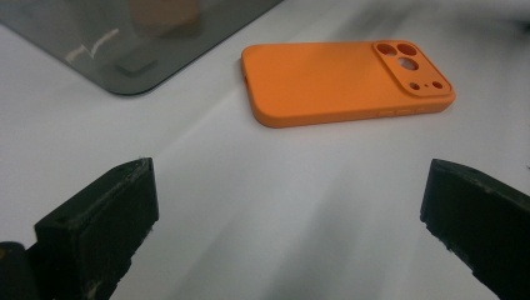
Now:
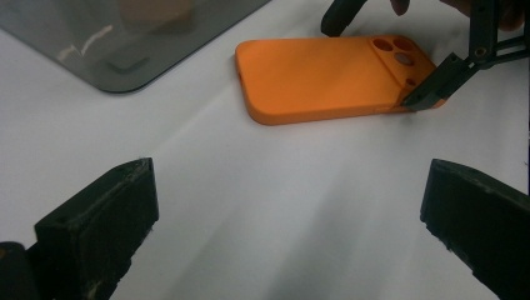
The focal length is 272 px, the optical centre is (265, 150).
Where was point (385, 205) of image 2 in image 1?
[388, 207]
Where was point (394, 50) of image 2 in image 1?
[398, 55]
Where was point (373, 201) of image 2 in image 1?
[375, 204]
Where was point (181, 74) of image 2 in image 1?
[188, 77]
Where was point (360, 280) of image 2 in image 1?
[362, 281]
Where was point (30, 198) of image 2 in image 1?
[43, 196]
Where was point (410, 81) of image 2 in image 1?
[413, 85]
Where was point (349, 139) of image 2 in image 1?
[352, 142]
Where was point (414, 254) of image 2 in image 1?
[416, 256]
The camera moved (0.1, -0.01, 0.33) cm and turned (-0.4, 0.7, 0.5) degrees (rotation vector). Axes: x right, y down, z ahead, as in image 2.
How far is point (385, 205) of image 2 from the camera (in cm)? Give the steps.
Same point in image 1: (388, 207)
Lens distortion: small
Corrected for the turn = (388, 207) rotated by (0.4, -0.7, -0.5) degrees = (384, 204)
Disparity in x = 384 − 385 = -1 px, too small to triangulate
Depth by eye ≈ 15.3 cm
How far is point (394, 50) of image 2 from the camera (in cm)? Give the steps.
Same point in image 1: (398, 55)
Lens distortion: small
Corrected for the turn = (398, 55) rotated by (0.4, -0.7, -0.5) degrees = (393, 52)
Disparity in y = 52 − 50 = 2 px, too small to triangulate
Depth by eye ≈ 21.4 cm
